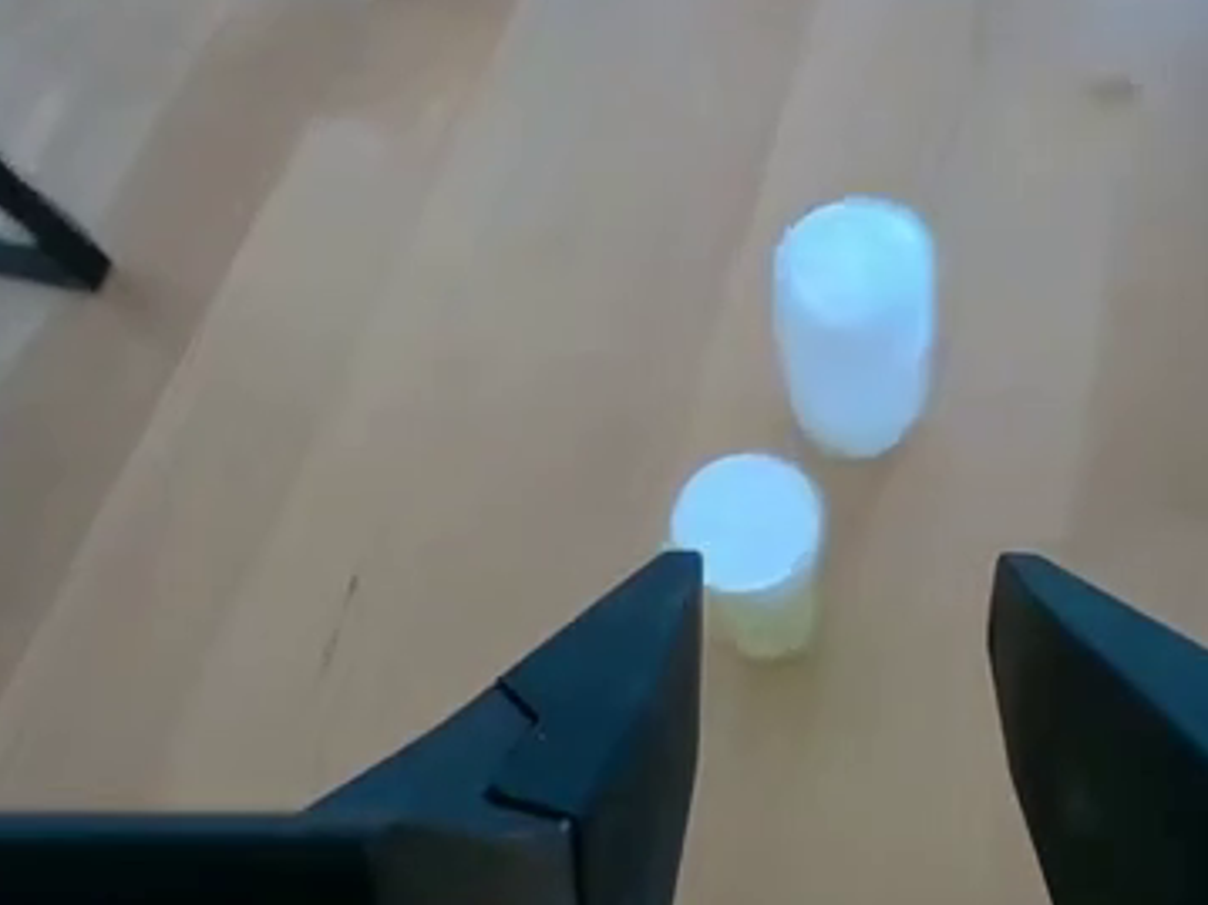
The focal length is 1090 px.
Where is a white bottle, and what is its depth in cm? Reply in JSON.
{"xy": [853, 254], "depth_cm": 21.6}
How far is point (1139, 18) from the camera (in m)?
0.318
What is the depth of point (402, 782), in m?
0.064
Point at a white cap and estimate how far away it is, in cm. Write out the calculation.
Pixel: (748, 519)
Edges: (671, 524), (822, 524)
Apparent span = 822 - 671 = 151 px
Actual span ~ 2.7 cm
Distance from the camera = focal length * actual span / apparent span = 1090 * 2.7 / 151 = 19.5 cm
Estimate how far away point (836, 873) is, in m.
0.225
